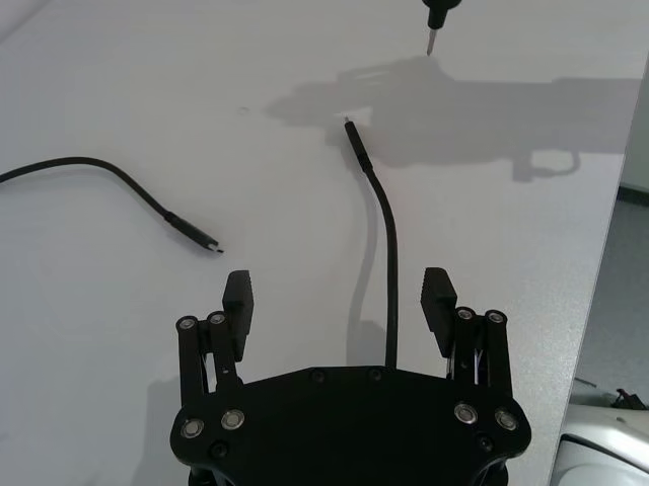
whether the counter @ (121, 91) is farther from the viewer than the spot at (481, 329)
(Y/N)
Y

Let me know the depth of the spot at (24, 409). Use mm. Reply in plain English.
Along the camera's viewing axis, the spot at (24, 409) is 161 mm out.

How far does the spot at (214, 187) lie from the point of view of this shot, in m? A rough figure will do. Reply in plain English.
The range from the camera to the spot at (214, 187) is 0.23 m.

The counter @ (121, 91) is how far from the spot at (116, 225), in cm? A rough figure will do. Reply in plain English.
The spot at (116, 225) and the counter @ (121, 91) are 12 cm apart.

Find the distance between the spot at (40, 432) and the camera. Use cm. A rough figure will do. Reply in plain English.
From the lens, the spot at (40, 432) is about 16 cm away.

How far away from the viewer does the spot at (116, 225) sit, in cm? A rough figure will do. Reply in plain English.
From the lens, the spot at (116, 225) is about 21 cm away.

